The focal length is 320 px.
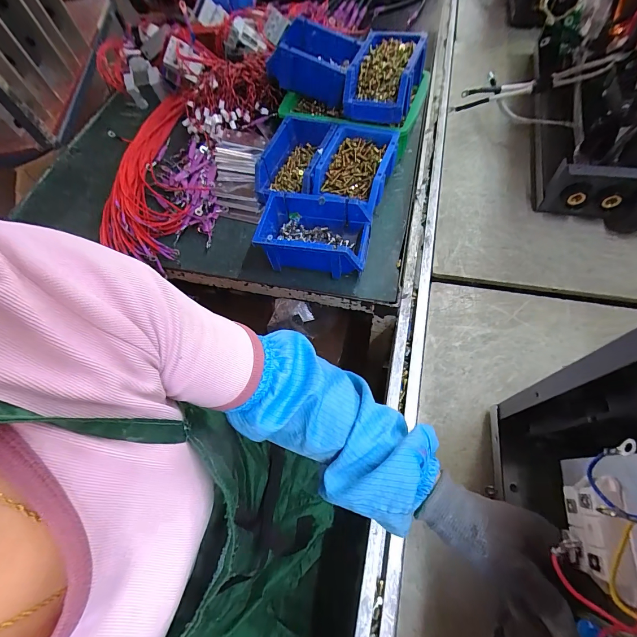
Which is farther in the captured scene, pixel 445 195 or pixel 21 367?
pixel 445 195

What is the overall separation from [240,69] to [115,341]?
2.071 ft

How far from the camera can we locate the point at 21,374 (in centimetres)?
15.4

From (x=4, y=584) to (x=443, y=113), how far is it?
0.89 metres

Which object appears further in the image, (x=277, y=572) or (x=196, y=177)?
(x=196, y=177)

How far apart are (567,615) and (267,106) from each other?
32.40 inches

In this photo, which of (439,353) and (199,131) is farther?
(199,131)

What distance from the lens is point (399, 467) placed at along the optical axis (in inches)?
10.99

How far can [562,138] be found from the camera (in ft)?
1.82

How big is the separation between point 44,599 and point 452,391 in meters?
0.42

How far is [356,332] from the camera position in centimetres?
86.8

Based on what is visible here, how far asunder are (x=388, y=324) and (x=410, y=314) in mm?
43

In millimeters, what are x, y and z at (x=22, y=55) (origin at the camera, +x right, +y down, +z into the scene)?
(-968, -859, 1037)

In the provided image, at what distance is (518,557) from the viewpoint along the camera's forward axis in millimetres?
252

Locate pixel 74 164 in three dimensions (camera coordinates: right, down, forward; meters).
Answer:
(-0.525, -0.333, 0.684)

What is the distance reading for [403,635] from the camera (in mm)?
326

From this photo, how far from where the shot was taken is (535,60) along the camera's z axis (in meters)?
0.72

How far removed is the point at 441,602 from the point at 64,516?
1.208 feet

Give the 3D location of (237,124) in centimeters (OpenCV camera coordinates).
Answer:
(-15.8, -37.7, 61.8)

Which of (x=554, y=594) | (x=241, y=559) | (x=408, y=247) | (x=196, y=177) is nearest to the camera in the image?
(x=554, y=594)

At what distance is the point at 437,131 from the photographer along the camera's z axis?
2.205 feet

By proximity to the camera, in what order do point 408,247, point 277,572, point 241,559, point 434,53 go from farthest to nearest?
1. point 434,53
2. point 408,247
3. point 277,572
4. point 241,559

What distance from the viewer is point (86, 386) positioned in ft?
0.56
